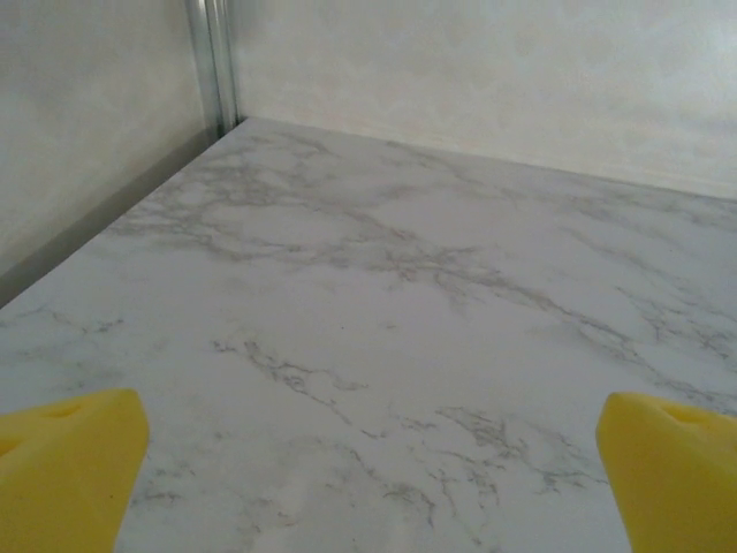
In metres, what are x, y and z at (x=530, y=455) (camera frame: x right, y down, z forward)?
(0.085, 0.094, 0.233)

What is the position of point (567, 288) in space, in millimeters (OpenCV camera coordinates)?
(150, 11, 336)

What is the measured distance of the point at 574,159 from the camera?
473 millimetres

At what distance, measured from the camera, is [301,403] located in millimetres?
249

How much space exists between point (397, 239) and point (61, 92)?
281mm

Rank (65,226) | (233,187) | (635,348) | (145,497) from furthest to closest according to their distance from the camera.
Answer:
(233,187)
(65,226)
(635,348)
(145,497)

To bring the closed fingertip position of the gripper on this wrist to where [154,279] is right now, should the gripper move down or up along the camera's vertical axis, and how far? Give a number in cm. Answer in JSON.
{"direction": "up", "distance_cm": 2.6}

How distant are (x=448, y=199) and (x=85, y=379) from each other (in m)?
0.318

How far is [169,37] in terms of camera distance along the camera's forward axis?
439mm

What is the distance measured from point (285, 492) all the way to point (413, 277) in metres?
0.177

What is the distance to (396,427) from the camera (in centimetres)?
24.1

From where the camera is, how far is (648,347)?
0.966ft

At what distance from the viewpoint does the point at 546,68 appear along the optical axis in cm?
42.6

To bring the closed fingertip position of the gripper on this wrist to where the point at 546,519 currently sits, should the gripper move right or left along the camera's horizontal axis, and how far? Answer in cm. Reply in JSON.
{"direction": "right", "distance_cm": 8.3}

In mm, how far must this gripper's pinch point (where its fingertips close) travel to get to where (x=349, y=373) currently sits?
174

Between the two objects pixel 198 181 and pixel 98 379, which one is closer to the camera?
pixel 98 379

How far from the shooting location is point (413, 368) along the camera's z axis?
0.272 m

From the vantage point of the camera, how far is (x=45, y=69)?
1.054ft

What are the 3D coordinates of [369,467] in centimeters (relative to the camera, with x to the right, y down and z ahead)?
(0.1, 9.6, 22.4)

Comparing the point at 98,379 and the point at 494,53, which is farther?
the point at 494,53

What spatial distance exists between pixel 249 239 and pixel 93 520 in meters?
0.294

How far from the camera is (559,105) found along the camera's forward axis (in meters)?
0.444

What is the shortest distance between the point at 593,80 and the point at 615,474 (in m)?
0.433

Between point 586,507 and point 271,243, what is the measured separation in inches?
10.57

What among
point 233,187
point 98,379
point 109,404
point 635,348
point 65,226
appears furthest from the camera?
point 233,187

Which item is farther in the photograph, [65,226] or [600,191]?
[600,191]

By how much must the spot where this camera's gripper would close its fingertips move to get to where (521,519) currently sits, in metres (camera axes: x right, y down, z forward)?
(0.071, 0.084, 0.113)
